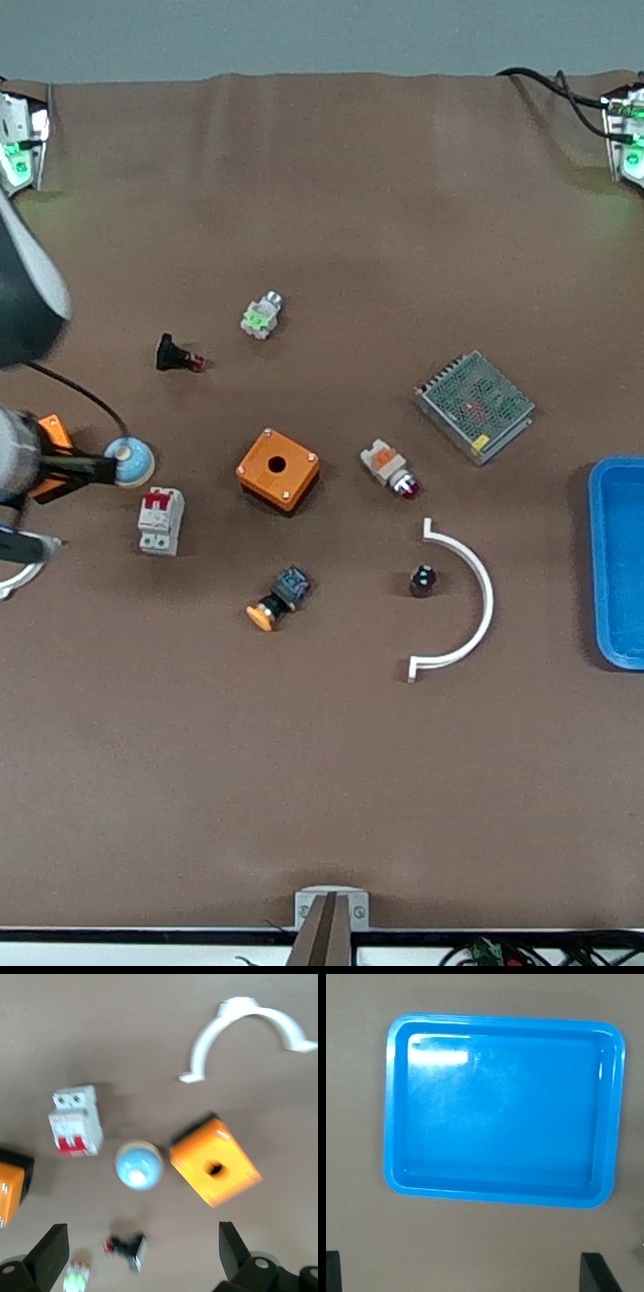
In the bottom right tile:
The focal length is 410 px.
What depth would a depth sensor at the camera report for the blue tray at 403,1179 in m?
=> Approx. 0.610m
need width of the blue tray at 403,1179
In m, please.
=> Approx. 0.336m
